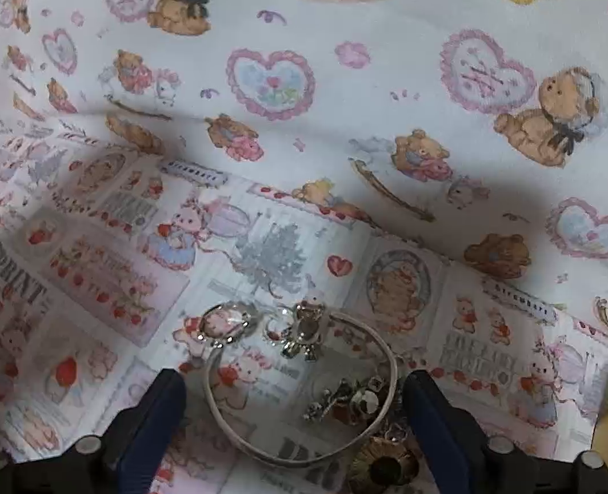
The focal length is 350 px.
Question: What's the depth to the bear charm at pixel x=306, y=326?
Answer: Approximately 5.1 in.

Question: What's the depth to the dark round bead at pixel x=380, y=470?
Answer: Approximately 3.9 in.

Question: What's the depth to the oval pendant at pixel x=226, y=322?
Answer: Approximately 5.1 in.

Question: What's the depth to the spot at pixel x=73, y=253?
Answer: Approximately 5.6 in.

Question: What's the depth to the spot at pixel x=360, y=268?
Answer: Approximately 5.7 in.

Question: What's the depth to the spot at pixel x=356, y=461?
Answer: Approximately 4.0 in.

